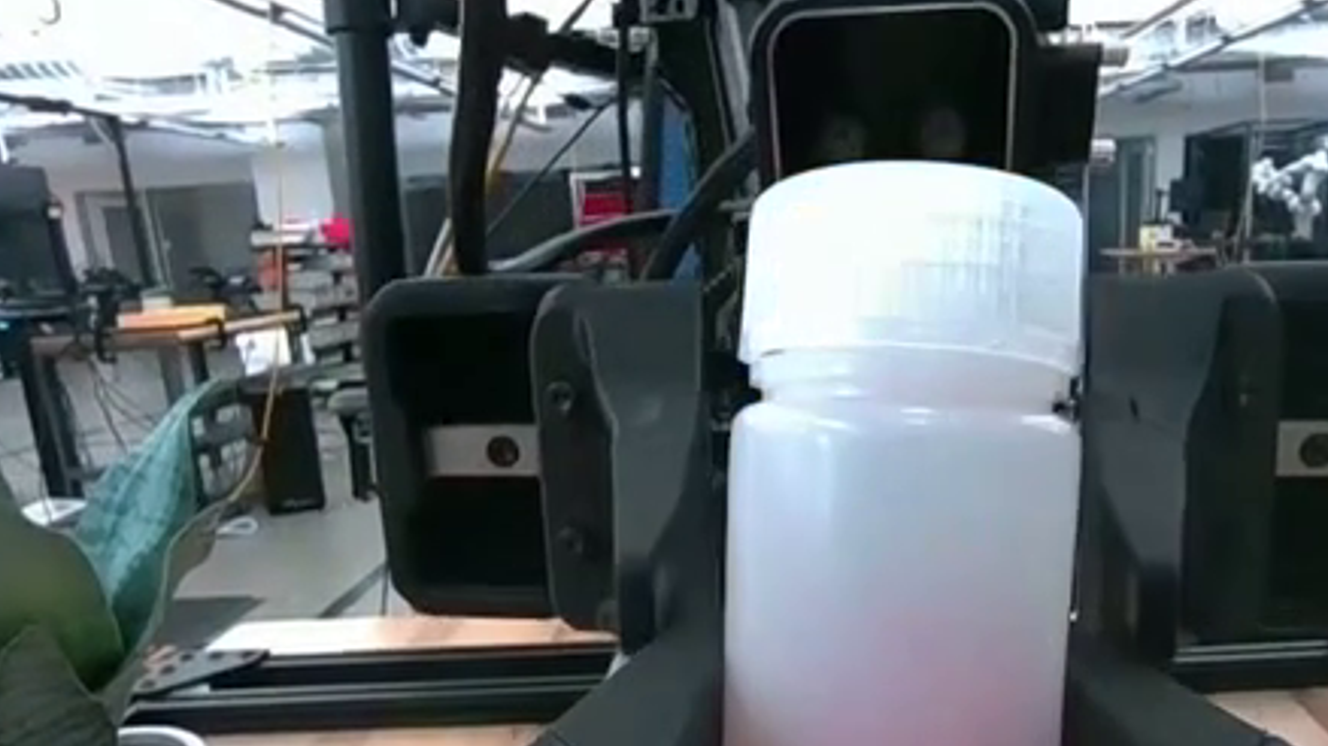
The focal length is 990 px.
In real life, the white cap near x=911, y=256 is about 1 inch long.
